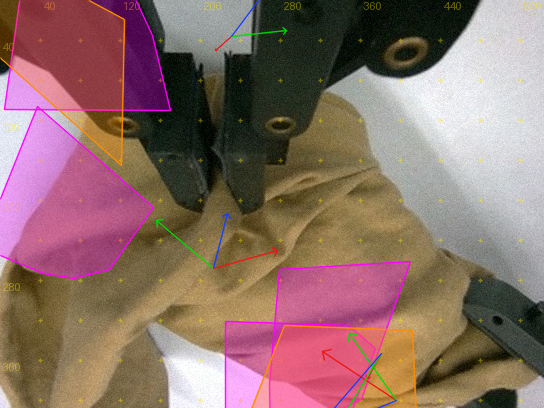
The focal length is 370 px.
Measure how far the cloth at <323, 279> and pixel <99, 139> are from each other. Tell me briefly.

The cloth at <323, 279> and pixel <99, 139> sit about 7.9 cm from each other.

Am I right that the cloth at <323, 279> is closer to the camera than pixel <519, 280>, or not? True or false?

True

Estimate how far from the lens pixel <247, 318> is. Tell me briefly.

From the viewpoint of this photo, pixel <247, 318> is 10.4 cm away.

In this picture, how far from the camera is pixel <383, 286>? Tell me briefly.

Pixel <383, 286> has a depth from the camera of 10.2 cm.

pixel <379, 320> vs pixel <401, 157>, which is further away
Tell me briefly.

Between pixel <379, 320> and pixel <401, 157>, the object deeper in the scene is pixel <401, 157>.

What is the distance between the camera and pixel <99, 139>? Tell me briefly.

Pixel <99, 139> lies at roughly 11.1 cm from the camera.

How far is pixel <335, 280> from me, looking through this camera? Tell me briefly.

Measured from the camera, pixel <335, 280> is 10.1 cm away.

